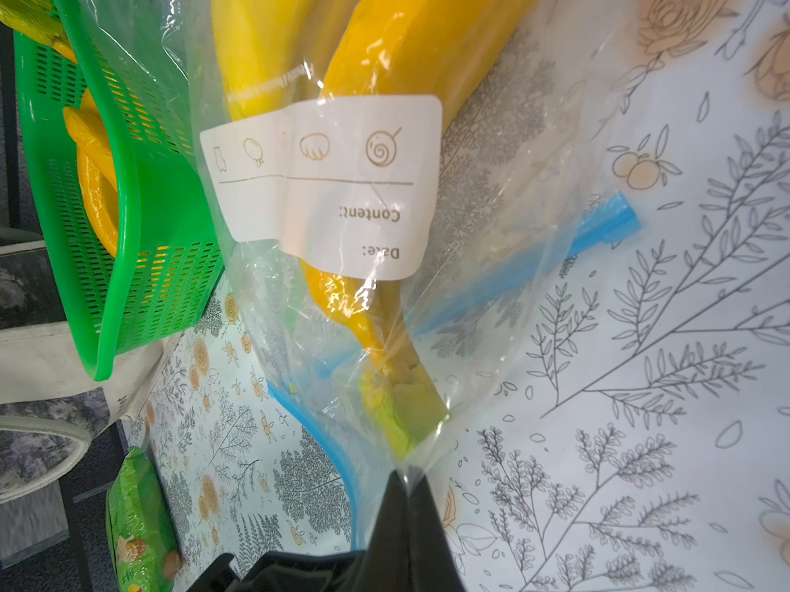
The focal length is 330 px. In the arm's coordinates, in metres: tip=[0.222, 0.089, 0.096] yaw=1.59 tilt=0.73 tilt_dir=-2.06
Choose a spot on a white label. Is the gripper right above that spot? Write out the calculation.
White label: pixel (323, 171)
Where the gripper would land: (515, 389)
Error right in the image: about -0.034 m
Error up in the image: about 0.087 m
Image right, in the arm's axes = (cos(yaw), sin(yaw)) = (cos(1.59), sin(1.59)) = (-0.019, 1.000)
Image up, in the arm's axes = (-sin(yaw), cos(yaw)) = (-1.000, -0.019)
Move = error right * image right + error up * image up = -0.034 * (-0.019, 1.000) + 0.087 * (-1.000, -0.019) = (-0.086, -0.036) m
New position = tip + move = (0.222, 0.089) + (-0.086, -0.036) = (0.136, 0.053) m
Distance to move = sqrt((-0.086)^2 + (-0.036)^2) = 0.093 m
Lined up (within 0.02 m)? 0.093 >= 0.02, so no
